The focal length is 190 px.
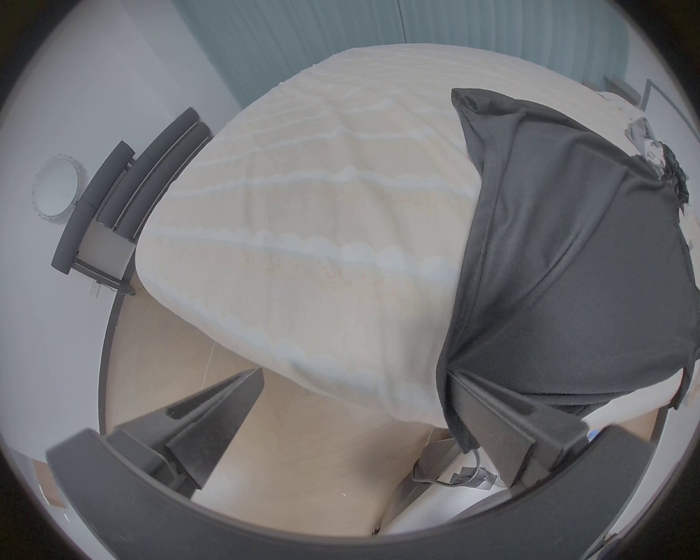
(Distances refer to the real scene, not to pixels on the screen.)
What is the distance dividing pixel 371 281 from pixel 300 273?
0.049 metres

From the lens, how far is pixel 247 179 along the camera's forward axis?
0.194m

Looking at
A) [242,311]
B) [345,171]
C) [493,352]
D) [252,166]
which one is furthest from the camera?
[252,166]

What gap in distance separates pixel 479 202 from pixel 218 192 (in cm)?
28.5

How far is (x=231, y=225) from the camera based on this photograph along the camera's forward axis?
0.553 ft

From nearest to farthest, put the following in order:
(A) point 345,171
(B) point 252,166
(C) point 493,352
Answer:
(C) point 493,352 < (A) point 345,171 < (B) point 252,166

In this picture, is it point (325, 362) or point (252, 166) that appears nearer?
point (325, 362)

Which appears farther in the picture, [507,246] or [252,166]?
[252,166]

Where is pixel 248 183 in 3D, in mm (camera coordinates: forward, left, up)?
(189, 115, 111)

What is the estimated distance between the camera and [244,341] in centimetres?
12.8

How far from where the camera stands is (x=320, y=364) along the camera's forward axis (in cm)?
10.9

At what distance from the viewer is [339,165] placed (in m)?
0.161

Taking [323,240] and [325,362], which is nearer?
[325,362]

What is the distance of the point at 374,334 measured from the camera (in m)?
0.104

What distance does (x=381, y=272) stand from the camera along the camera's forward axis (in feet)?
0.378

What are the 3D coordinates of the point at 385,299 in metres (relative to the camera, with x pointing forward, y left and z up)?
(0.109, -0.022, -0.012)

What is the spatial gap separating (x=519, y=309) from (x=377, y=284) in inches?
3.52

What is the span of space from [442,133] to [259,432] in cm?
82.5

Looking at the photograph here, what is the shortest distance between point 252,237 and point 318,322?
0.326ft

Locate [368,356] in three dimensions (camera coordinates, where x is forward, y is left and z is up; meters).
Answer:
(0.102, -0.011, -0.044)

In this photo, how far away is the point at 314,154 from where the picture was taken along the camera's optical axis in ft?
0.586

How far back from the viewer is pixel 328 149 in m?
0.176

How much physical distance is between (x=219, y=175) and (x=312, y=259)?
23.5 cm
